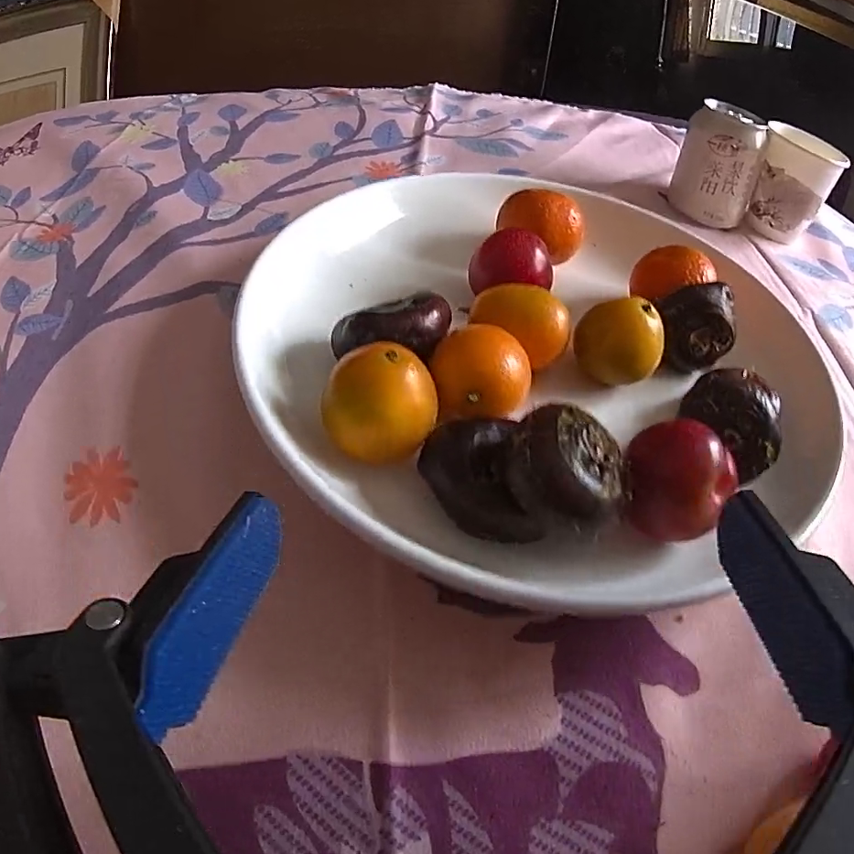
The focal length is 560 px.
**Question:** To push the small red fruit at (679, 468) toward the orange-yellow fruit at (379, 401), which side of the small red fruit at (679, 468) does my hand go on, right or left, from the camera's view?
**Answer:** right

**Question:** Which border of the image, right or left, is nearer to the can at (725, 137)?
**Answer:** right

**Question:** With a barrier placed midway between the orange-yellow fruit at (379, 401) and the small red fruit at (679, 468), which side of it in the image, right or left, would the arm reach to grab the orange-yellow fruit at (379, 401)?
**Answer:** left

